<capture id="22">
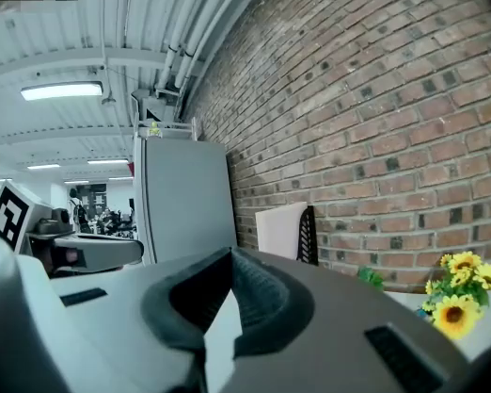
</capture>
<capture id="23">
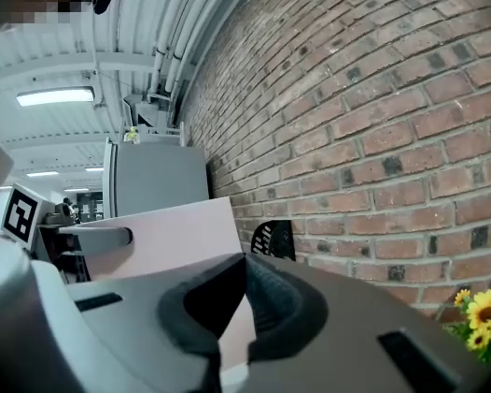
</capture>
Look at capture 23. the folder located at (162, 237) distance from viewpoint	17.8 cm.
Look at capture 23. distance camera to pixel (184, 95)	152.4 cm.
